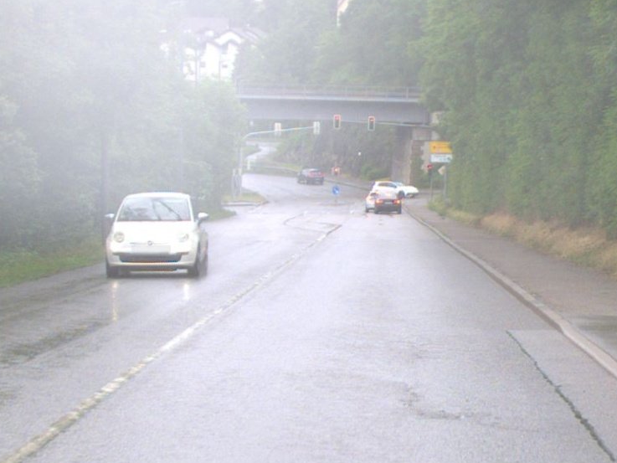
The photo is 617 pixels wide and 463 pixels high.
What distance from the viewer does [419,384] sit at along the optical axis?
2137 cm

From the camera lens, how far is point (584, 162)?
77070mm

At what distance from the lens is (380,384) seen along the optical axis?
21.4 meters

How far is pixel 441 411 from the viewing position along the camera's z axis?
18901 millimetres

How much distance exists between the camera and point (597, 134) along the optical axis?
69117mm

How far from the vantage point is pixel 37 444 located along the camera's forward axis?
16547mm
